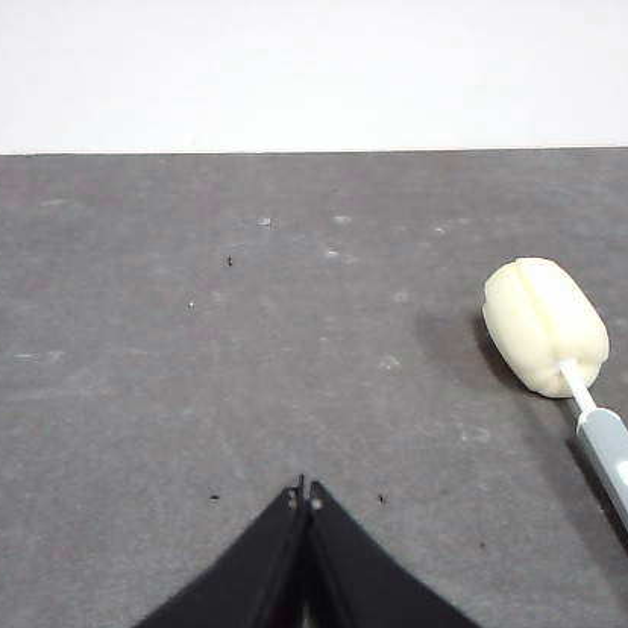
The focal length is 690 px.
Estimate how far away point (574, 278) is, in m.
0.486
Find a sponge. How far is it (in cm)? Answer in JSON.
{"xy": [543, 322], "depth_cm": 34.9}
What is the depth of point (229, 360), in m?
0.391
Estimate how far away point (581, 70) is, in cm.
69.0
